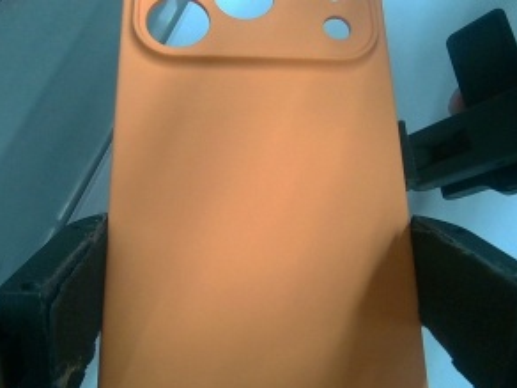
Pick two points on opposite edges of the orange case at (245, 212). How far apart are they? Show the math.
Physical span ≈ 7.5 cm
Opposite edges: (110, 212), (406, 212)
Apparent span = 406 − 110 = 296 px
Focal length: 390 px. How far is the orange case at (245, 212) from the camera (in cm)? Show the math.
Depth = focal length × physical span / apparent span = 390 × 7.5 / 296 = 9.9 cm
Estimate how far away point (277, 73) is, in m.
0.107
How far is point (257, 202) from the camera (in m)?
0.098
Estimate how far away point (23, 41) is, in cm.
19.2
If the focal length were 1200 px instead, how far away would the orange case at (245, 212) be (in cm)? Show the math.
Depth = focal length × physical span / apparent span = 1200 × 7.5 / 296 = 30.4 cm
